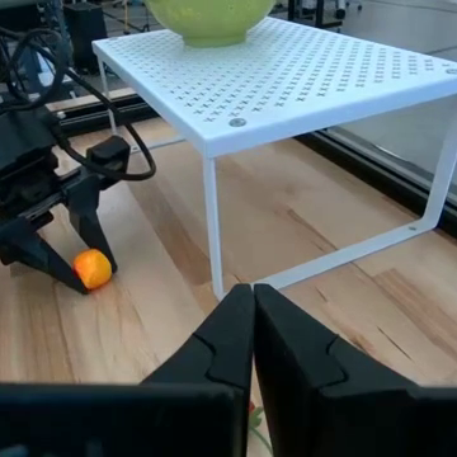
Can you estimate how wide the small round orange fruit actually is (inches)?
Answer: In reality, the small round orange fruit is 1.0 inches wide.
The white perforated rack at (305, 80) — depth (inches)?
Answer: From the look of it, the white perforated rack at (305, 80) is 11.7 inches from the camera.
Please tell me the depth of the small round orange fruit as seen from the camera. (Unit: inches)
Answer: The distance from the camera to the small round orange fruit is 12.8 inches.
